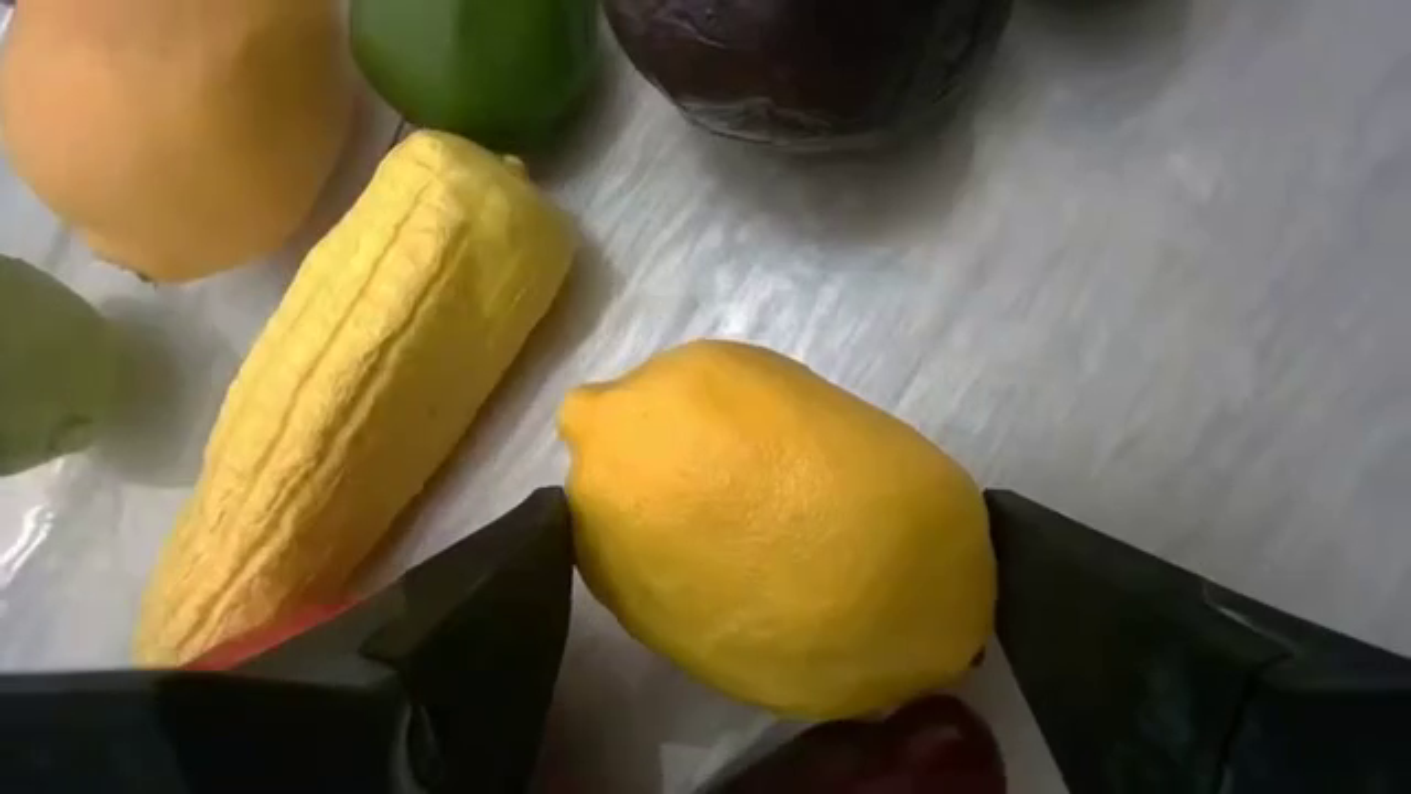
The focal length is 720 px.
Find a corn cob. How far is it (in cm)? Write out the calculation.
Location: (353, 387)
Opposite edges: (248, 356), (428, 479)
Size in the image = √((428 - 248)² + (479 - 356)²) = 218 px
Real size ≈ 3.8 cm
Distance from the camera = focal length · real size / size in the image = 720 · 3.8 / 218 = 12.6 cm
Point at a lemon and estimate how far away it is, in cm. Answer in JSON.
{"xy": [777, 526], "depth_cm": 8.9}
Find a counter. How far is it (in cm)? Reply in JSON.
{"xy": [1193, 263], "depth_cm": 12.9}
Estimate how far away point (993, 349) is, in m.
0.134
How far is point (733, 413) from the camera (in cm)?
9.6
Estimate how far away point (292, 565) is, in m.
0.125
